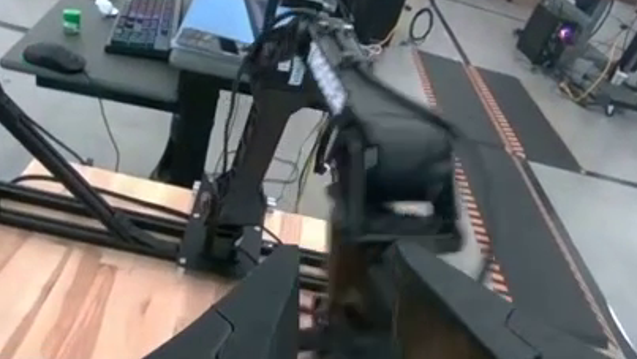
Estimate how far from the lens the spot at pixel 588,22 is.
476.4cm
Estimate how far from the lens the spot at pixel 422,127 is.
34.2cm
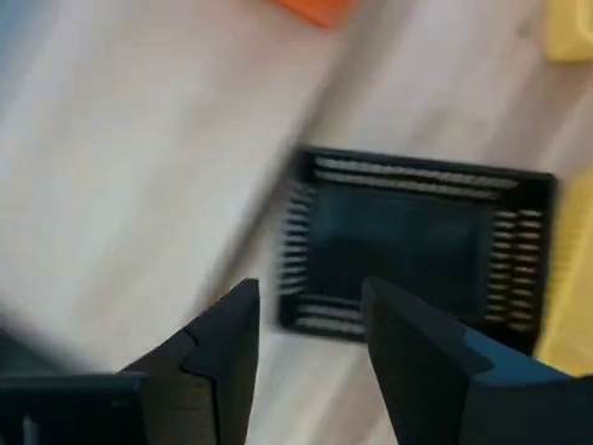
Estimate how far from the lens the spot at pixel 520,279 is.
26.2cm
Estimate how far from the lens the spot at pixel 48,251 is.
26.6cm
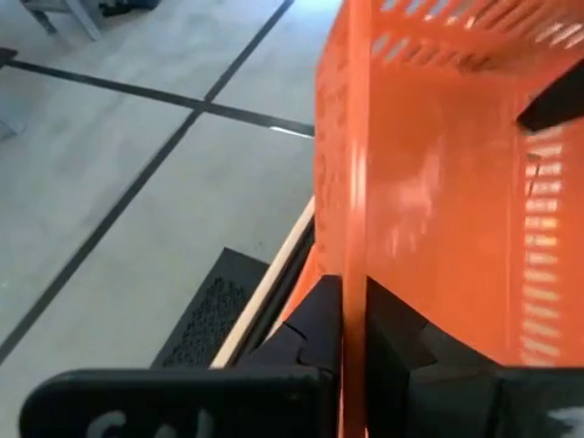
Estimate how far from the lens the spot at pixel 27,62 is.
311.3cm
Estimate how far from the lens the spot at pixel 134,93 is.
248.6cm
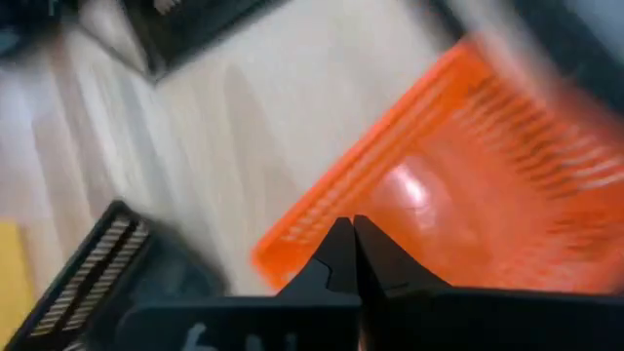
Estimate how far from the lens the spot at pixel 449,142 is.
19.4cm
Estimate how far from the lens the spot at pixel 213,166 is.
23.4cm
